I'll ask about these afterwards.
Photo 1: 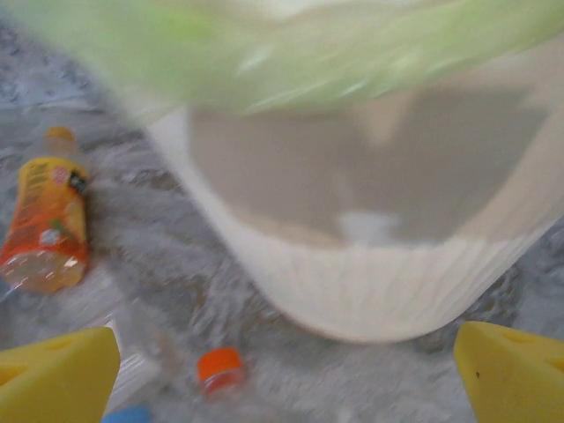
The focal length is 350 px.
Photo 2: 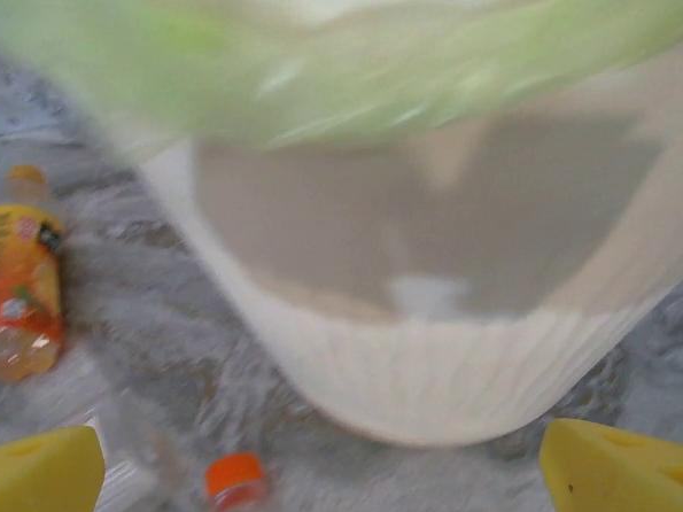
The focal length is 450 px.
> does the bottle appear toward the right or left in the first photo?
Left.
